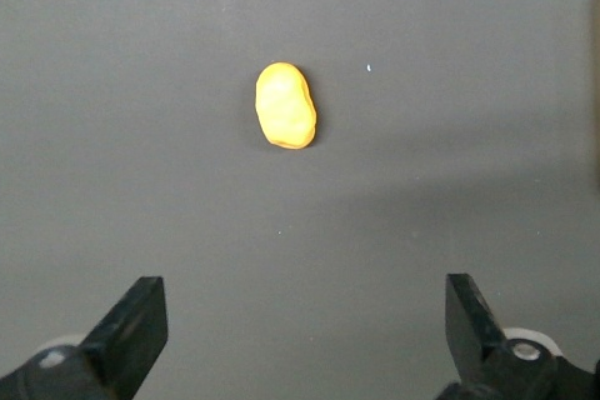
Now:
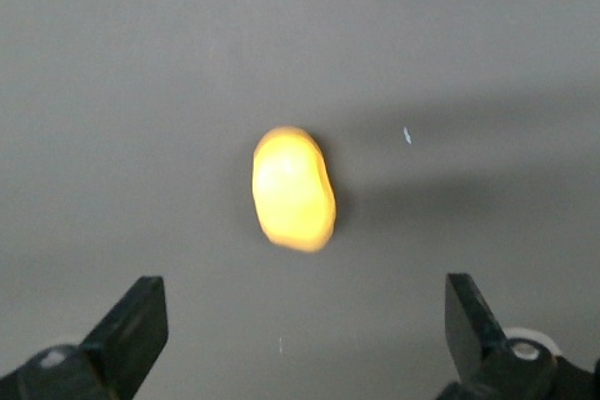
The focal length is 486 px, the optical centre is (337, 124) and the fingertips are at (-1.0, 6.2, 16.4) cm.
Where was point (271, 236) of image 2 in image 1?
[271, 140]
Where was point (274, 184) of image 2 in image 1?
[272, 100]
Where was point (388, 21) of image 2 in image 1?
out of view
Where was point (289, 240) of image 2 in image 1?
[284, 143]
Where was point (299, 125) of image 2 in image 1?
[290, 61]
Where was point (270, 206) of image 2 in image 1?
[269, 117]
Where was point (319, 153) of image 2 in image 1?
[304, 80]
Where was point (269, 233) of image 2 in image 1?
[269, 138]
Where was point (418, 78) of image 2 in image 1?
[375, 24]
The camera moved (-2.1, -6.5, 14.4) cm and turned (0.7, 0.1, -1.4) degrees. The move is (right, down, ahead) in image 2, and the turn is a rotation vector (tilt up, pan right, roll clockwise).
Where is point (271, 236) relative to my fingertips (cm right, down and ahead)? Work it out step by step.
In image 1: (271, 140)
Lens distortion: small
Without the rotation = (271, 140) rotated by (-0.7, -0.1, 1.4) degrees = (270, 144)
Disparity in y = 144 - 236 = -92 px
Pixels from centre = 144 - 124 = 20 px
Depth = (focal length * move down - pixels from centre * move ahead) / disparity = (486 * (-6.5) - 20 * 14.4) / (-92) = (-3159 - 288) / (-92) = -3447 / (-92) = 37.5 cm
Right of the camera = (x - centre x) * depth / focal length = (271 - 337) * 37.5 / 486 = -5.1 cm
Down from the camera = (y - centre y) * depth / focal length = (236 - 124) * 37.5 / 486 = 8.6 cm
From the fingertips = (right, down, depth) - fingertips = (-5.1, 8.6, 37.5) - (-1.0, 6.2, 16.4) = (-4.1, 2.4, 21.1) cm
Between the fingers? no
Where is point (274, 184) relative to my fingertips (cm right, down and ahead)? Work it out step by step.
In image 1: (272, 100)
Lens distortion: small
Without the rotation = (272, 100) rotated by (-0.7, -0.1, 1.4) degrees = (272, 104)
Disparity in y = 104 - 184 = -80 px
Pixels from centre = 104 - 124 = -20 px
Depth = (focal length * move down - pixels from centre * move ahead) / disparity = (486 * (-6.5) - (-20) * 14.4) / (-80) = (-3159 - (-288)) / (-80) = -2871 / (-80) = 35.9 cm
Right of the camera = (x - centre x) * depth / focal length = (274 - 337) * 35.9 / 486 = -4.7 cm
Down from the camera = (y - centre y) * depth / focal length = (184 - 124) * 35.9 / 486 = 4.4 cm
From the fingertips = (right, down, depth) - fingertips = (-4.7, 4.4, 35.9) - (-1.0, 6.2, 16.4) = (-3.7, -1.8, 19.5) cm
Between the fingers? no
